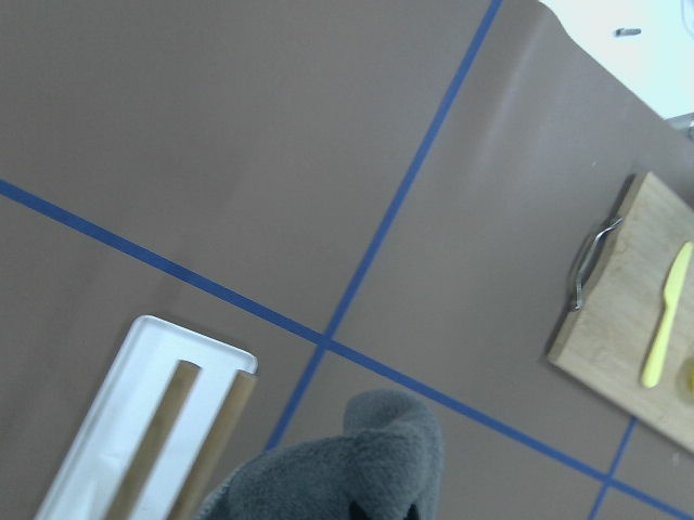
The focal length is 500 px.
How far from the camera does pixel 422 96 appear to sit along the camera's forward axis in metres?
0.480

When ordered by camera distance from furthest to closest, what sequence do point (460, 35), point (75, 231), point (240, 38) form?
point (460, 35)
point (240, 38)
point (75, 231)

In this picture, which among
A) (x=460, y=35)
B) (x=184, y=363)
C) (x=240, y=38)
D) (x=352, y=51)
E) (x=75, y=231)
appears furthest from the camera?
(x=460, y=35)

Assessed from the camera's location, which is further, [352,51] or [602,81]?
[602,81]

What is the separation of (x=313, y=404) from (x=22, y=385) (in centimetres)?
23.4

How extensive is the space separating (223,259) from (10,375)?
0.591 feet

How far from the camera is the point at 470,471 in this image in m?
0.525

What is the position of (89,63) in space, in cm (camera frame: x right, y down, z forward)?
(-19.7, -15.2, 38.4)

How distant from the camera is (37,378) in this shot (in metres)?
0.385

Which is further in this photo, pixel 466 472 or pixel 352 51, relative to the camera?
pixel 466 472

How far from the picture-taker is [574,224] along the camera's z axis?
0.550 meters

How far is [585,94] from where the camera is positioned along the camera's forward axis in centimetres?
54.4

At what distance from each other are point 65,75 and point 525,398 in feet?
1.714

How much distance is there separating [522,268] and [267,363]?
0.922 feet

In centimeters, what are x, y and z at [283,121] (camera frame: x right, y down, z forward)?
(-5.5, -12.2, 43.7)

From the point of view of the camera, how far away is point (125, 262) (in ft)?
1.316

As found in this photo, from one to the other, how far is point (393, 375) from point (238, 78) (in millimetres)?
303

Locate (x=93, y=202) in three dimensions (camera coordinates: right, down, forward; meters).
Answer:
(-0.197, -0.047, 0.391)

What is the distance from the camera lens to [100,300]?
39.7cm

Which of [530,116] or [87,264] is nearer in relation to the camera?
[87,264]

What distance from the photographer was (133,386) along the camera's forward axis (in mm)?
408

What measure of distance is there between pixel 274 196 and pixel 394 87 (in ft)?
0.503

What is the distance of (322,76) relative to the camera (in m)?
0.445
